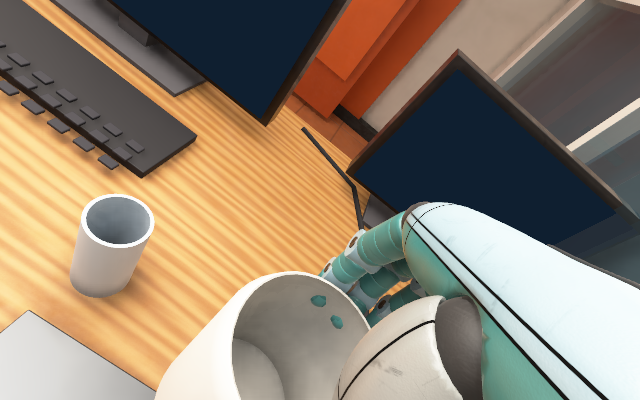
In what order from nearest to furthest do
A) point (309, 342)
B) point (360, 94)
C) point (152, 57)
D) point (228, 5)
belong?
1. point (309, 342)
2. point (228, 5)
3. point (152, 57)
4. point (360, 94)

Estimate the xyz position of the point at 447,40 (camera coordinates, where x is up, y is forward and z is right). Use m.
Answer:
(1.064, 2.265, 0.850)

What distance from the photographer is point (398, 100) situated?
2.582 m

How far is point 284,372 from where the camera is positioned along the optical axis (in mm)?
262

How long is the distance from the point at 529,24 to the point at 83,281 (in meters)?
2.582

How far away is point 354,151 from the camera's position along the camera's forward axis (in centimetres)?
254.9

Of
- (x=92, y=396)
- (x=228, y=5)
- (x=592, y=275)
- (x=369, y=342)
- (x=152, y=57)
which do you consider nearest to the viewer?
(x=592, y=275)

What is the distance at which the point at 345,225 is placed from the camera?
780 mm

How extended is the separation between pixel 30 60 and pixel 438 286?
0.718 metres

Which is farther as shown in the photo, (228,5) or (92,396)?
(228,5)

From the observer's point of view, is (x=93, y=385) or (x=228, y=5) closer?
(x=93, y=385)

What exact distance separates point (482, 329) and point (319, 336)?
171 mm

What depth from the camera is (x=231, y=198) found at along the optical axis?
2.093 feet

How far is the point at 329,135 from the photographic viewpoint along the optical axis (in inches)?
97.62

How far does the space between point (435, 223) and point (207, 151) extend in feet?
2.052

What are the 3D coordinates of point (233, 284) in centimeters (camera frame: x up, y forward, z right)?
(-13.4, 53.8, -13.7)

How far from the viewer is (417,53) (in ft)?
7.754

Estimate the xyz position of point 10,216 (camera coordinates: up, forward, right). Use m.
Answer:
(-0.021, 0.423, -0.385)

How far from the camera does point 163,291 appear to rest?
47.2cm

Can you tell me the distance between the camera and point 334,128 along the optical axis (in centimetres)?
258.3

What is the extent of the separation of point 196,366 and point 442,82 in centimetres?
63.6

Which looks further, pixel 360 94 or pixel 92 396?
pixel 360 94

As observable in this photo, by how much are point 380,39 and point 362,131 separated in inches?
29.96
